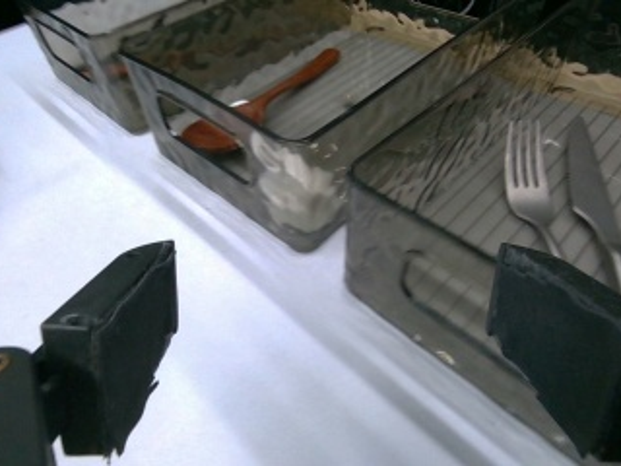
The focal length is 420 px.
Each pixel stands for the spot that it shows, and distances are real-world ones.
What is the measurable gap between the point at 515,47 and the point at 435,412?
7.46 inches

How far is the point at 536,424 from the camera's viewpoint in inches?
6.48

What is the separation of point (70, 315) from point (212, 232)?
0.615 ft

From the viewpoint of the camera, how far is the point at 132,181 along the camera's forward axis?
281 mm

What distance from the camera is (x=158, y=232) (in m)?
0.249

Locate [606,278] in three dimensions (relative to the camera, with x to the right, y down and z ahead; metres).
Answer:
(0.147, 0.023, 0.215)

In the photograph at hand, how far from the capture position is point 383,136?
0.225 m

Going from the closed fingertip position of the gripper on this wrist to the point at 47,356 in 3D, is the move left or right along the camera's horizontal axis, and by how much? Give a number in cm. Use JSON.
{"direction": "left", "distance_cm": 4.2}

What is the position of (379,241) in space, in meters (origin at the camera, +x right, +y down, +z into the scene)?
(0.027, 0.003, 0.169)

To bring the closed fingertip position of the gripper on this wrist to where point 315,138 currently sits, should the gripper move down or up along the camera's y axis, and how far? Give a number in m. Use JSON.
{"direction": "up", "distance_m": 0.046}

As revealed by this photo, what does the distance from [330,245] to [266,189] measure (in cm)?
4.9

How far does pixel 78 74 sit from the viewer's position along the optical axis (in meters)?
0.322

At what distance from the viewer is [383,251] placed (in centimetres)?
17.2

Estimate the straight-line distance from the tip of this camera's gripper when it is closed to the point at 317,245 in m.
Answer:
0.122

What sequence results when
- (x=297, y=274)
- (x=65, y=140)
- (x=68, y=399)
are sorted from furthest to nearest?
(x=65, y=140) > (x=297, y=274) > (x=68, y=399)

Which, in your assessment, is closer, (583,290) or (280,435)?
(583,290)

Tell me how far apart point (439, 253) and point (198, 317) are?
12.4cm

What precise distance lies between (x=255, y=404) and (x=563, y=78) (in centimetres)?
31.5

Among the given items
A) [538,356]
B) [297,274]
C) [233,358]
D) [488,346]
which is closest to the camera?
[538,356]

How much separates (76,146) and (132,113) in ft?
0.170

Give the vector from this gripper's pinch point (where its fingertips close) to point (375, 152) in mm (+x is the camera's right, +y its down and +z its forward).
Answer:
(22, -39, 58)

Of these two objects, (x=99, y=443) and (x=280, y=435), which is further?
(x=280, y=435)

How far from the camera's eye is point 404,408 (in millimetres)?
178

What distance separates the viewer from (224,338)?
202 millimetres

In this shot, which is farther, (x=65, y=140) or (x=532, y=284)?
(x=65, y=140)

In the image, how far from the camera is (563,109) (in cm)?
31.1

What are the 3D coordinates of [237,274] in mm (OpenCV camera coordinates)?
(-39, 22, 226)
